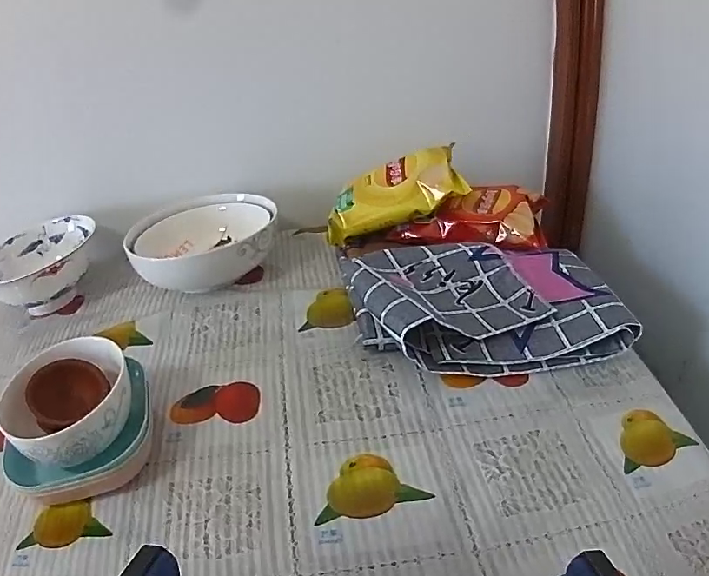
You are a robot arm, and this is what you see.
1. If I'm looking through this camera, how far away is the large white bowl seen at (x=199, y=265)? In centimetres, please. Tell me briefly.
The z-distance from the camera to the large white bowl seen at (x=199, y=265) is 57.9 cm.
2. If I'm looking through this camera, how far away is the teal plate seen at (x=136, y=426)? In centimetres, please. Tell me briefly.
The z-distance from the camera to the teal plate seen at (x=136, y=426) is 38.3 cm.
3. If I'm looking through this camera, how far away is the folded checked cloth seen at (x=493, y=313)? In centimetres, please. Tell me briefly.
The z-distance from the camera to the folded checked cloth seen at (x=493, y=313) is 51.0 cm.
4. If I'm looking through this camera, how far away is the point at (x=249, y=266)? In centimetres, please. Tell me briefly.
The z-distance from the camera to the point at (x=249, y=266) is 61.5 cm.
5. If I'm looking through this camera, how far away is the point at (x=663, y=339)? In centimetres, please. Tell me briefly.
The z-distance from the camera to the point at (x=663, y=339) is 61.5 cm.
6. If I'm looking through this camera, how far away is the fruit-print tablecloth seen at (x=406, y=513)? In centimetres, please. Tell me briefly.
The z-distance from the camera to the fruit-print tablecloth seen at (x=406, y=513) is 34.9 cm.
